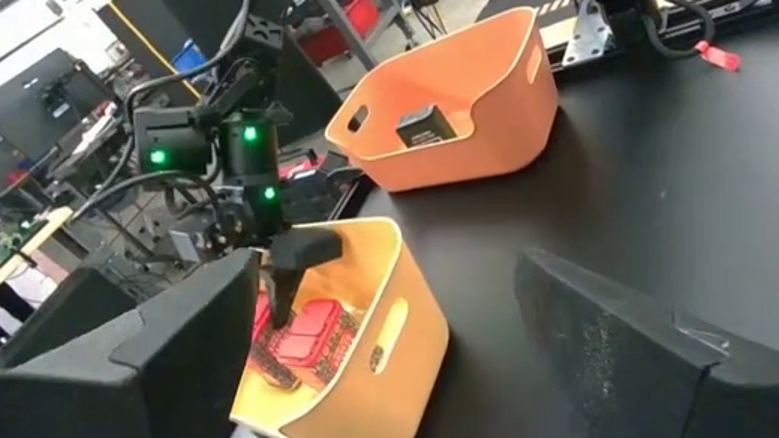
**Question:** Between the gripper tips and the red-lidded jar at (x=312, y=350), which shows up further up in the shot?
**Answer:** the gripper tips

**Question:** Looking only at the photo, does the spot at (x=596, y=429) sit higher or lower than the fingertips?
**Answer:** lower

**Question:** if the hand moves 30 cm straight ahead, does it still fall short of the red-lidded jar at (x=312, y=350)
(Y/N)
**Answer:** N

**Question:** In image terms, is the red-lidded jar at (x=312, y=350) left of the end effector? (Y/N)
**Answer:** Y

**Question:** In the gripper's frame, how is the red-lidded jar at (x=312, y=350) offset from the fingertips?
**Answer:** 3.8 cm left, 21.5 cm down, 23.9 cm forward

